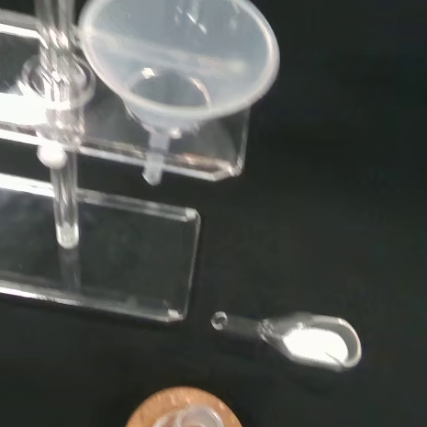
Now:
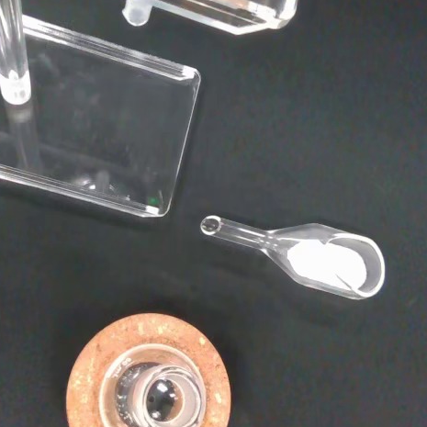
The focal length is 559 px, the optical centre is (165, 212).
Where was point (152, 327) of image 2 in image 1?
[181, 397]
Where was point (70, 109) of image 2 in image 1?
[106, 247]
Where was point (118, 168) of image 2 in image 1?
[145, 286]
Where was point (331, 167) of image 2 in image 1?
[306, 271]
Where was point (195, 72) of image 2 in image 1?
[195, 212]
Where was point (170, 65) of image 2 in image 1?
[177, 210]
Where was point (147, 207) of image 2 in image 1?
[169, 314]
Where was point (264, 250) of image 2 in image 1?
[263, 337]
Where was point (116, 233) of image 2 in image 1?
[147, 334]
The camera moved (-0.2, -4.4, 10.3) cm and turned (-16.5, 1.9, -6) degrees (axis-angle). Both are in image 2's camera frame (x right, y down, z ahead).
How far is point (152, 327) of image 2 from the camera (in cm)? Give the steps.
Same point in image 1: (181, 397)
Lens distortion: small
Without the rotation = (181, 397) rotated by (16.5, -1.9, 6) degrees = (152, 230)
Parallax in y = 230 - 327 = -97 px
Pixels from centre = 230 - 212 = 18 px
Depth = (focal length * move down - pixels from centre * move ahead) / parallax = (559 * (-4.4) - 18 * 10.3) / (-97) = (-2459.6 - 185.4) / (-97) = -2645 / (-97) = 27.3 cm
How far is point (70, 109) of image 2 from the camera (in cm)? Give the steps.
Same point in image 1: (106, 247)
Lens distortion: small
Without the rotation = (106, 247) rotated by (16.5, -1.9, 6) degrees = (91, 76)
Parallax in y = 76 - 109 = -33 px
Pixels from centre = 76 - 212 = -136 px
Depth = (focal length * move down - pixels from centre * move ahead) / parallax = (559 * (-4.4) - (-136) * 10.3) / (-33) = (-2459.6 - (-1400.8)) / (-33) = -1058.8 / (-33) = 32.1 cm
